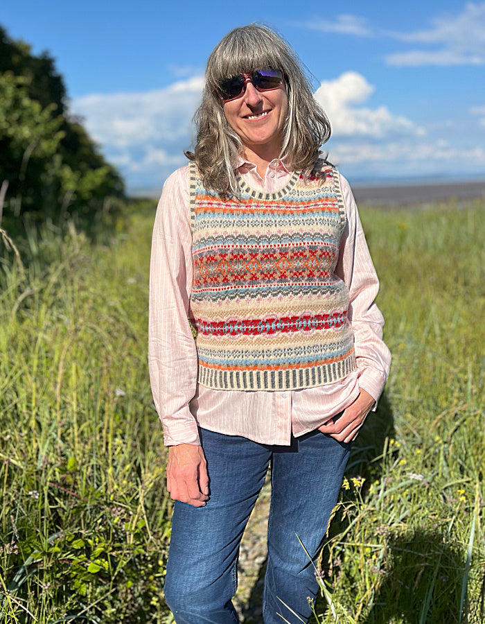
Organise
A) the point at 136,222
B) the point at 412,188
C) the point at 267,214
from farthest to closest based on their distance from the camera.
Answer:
1. the point at 412,188
2. the point at 136,222
3. the point at 267,214

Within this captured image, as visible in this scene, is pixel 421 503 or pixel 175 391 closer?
pixel 175 391

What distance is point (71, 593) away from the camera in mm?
2020

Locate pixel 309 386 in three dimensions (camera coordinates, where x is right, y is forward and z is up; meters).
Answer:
(0.19, 1.58, -0.21)

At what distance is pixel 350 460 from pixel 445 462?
44 centimetres

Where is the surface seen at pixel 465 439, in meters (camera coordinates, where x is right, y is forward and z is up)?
(1.03, 2.53, -0.59)

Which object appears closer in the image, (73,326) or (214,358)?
(214,358)

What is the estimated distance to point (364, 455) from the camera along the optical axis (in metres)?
2.65

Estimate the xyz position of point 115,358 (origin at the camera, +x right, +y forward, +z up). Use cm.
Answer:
(-67, 289, -25)

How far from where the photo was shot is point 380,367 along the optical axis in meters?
1.72

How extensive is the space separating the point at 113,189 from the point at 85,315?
38.2 feet

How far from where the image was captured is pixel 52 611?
5.95ft

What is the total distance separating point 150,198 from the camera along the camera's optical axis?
73.6 feet

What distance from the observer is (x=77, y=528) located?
2023 mm

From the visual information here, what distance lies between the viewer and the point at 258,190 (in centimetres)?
162

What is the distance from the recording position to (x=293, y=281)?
5.07 ft

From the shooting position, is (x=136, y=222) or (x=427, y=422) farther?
(x=136, y=222)

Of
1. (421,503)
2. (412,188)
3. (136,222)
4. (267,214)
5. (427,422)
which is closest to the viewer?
(267,214)

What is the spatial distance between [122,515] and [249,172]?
1372mm

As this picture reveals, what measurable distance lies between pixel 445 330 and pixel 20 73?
9.03 metres

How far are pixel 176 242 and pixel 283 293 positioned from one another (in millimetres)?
334

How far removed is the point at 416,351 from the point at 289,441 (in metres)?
2.09

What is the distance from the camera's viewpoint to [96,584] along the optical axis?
2035mm
